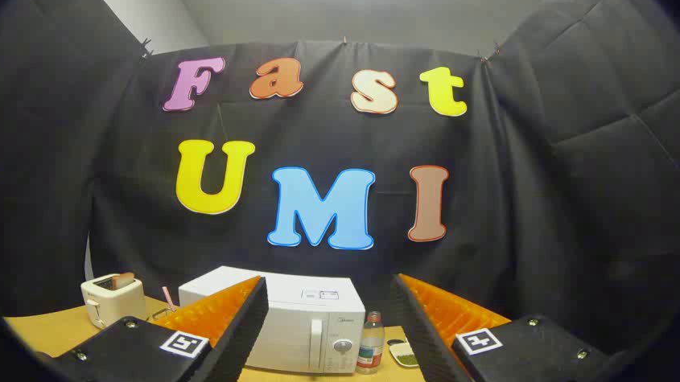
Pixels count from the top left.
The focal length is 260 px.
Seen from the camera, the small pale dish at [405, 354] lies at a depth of 566 millimetres.
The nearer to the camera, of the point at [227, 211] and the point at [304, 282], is the point at [304, 282].
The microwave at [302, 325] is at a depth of 450 millimetres.
